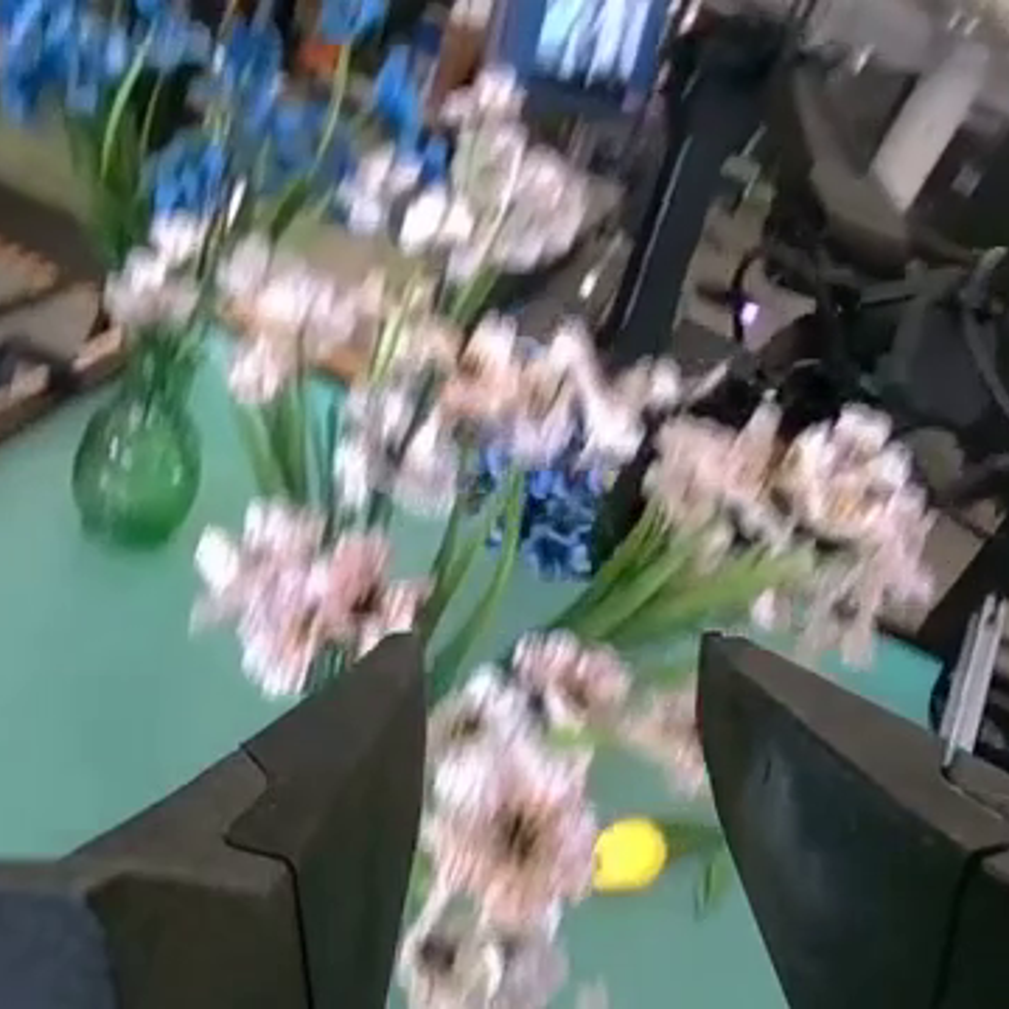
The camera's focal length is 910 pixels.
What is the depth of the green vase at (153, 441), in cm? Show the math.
Actual size ≈ 6.8 cm
Opposite edges: (82, 441), (200, 441)
Size in pixels = 200 - 82 = 118 px
Distance from the camera = focal length · actual size / size in pixels = 910 · 6.8 / 118 = 52.4 cm
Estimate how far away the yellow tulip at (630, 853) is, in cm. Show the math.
Actual size ≈ 3.5 cm
Opposite edges: (630, 819), (630, 889)
Size in pixels = 889 - 819 = 70 px
Distance from the camera = focal length · actual size / size in pixels = 910 · 3.5 / 70 = 45.5 cm
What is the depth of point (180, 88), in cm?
44.9
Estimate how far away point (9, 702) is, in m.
0.441
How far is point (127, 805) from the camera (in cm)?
42.0
